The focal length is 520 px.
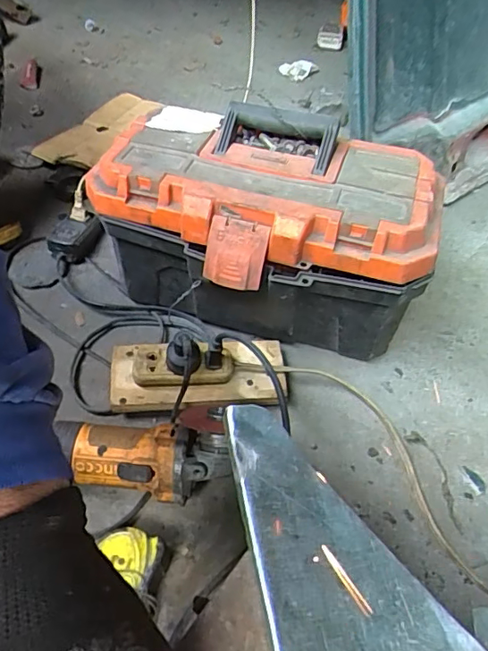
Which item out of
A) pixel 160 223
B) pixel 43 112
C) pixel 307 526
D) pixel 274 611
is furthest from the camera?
pixel 43 112

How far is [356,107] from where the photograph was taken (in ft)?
2.335

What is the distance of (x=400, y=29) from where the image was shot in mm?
730

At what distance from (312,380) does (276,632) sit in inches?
16.64

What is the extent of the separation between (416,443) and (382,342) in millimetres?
123

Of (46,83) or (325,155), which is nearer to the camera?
(325,155)

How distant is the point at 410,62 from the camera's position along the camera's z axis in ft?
2.500

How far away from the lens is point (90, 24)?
4.359 ft

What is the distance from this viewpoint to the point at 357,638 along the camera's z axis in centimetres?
23.3

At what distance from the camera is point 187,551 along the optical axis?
0.503 m

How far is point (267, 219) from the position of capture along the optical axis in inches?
20.77

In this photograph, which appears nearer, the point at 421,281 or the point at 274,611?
the point at 274,611

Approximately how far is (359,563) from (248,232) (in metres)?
0.352

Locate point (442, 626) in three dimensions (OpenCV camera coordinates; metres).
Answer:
(0.091, 0.138, 0.239)

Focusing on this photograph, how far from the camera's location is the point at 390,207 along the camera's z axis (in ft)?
1.755

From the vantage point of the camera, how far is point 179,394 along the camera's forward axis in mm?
577

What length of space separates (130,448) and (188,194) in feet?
0.857

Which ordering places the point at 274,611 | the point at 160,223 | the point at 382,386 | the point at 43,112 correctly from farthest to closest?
1. the point at 43,112
2. the point at 382,386
3. the point at 160,223
4. the point at 274,611

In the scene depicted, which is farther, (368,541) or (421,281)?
(421,281)

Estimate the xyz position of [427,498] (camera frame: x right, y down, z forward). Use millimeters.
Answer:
(191, 180, 541)

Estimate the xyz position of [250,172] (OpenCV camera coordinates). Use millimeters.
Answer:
(7, -168, 571)

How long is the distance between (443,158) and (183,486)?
0.662 m

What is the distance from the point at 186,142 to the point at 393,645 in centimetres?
52.7
